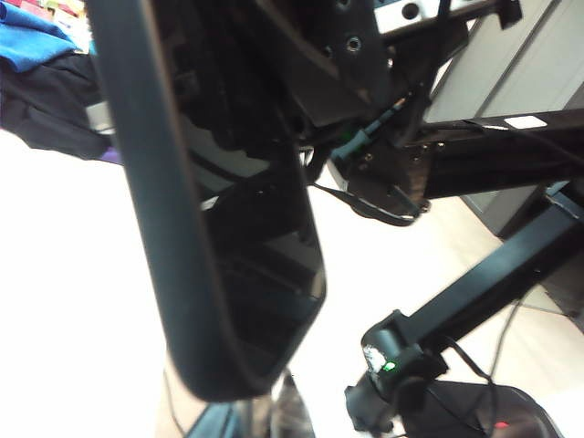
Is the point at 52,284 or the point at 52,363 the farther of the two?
the point at 52,284

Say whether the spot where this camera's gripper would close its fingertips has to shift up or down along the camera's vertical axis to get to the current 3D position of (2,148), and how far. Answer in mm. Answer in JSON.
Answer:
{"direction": "up", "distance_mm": 146}

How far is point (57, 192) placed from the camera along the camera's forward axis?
59.9cm

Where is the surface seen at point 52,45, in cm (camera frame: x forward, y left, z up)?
(68.6, 40.8, 28.9)

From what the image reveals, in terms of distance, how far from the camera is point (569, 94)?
3.028 metres

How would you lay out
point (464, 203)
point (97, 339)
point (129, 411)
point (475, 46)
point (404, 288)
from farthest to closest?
1. point (464, 203)
2. point (475, 46)
3. point (404, 288)
4. point (97, 339)
5. point (129, 411)

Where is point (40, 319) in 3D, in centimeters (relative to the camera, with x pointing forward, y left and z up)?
(43.3, 27.0, -10.4)

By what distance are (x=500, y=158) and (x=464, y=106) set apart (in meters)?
3.755

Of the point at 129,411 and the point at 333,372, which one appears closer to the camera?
the point at 129,411

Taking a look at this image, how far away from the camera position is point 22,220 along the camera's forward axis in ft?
1.739

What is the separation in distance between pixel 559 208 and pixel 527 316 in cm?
306.0

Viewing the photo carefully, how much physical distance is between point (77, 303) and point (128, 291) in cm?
5.8

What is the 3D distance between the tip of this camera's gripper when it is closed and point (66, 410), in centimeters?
36.8

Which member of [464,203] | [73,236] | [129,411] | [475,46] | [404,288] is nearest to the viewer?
[129,411]

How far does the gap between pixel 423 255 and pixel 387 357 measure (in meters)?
2.307

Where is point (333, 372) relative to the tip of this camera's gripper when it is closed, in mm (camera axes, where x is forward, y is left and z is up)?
(458, -54, -165)

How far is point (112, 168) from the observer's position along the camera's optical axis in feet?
2.314

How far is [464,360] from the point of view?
0.422m

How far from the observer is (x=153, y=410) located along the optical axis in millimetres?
407

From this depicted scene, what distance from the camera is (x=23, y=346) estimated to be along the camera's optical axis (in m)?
0.404

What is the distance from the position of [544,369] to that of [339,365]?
98.85 inches

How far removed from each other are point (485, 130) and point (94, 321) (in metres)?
0.436

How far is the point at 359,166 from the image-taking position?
31.4cm

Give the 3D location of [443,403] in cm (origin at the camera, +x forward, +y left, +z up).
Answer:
(58.3, -20.0, -25.7)

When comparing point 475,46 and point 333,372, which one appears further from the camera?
point 475,46

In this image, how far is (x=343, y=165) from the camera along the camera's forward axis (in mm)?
317

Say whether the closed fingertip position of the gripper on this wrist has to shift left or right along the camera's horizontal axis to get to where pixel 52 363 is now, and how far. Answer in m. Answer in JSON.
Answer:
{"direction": "left", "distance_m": 0.230}
